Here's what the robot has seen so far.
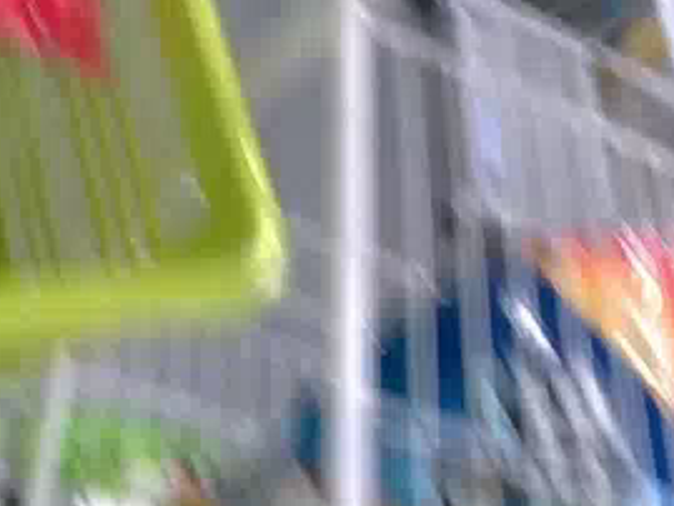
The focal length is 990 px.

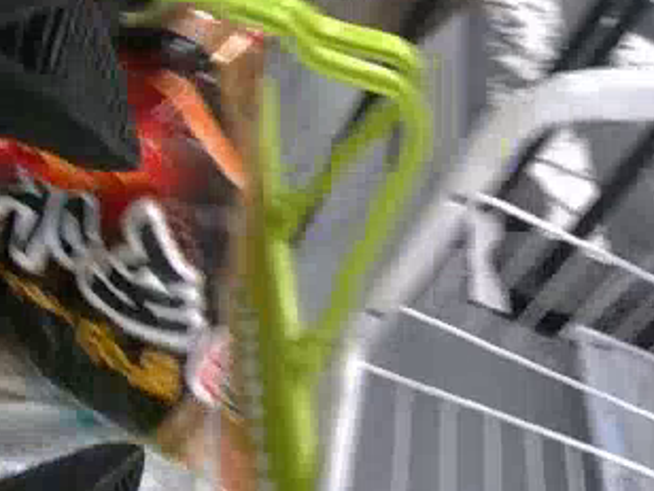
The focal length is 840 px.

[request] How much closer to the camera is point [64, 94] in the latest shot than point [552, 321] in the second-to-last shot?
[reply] 29.4 centimetres
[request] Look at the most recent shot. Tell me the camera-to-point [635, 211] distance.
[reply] 277.9 centimetres
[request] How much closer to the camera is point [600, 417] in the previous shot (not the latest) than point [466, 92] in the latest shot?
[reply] 240.1 centimetres
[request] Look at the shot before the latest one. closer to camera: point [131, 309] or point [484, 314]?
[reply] point [131, 309]
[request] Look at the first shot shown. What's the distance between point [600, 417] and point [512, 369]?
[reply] 3.8 centimetres
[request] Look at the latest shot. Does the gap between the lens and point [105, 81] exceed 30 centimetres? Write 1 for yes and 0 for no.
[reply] 0
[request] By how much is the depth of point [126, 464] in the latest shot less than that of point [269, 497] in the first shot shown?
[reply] 33.9 centimetres
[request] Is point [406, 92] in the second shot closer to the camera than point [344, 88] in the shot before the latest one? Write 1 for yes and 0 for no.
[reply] 1
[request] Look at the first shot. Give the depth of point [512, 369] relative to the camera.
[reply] 43.9 centimetres
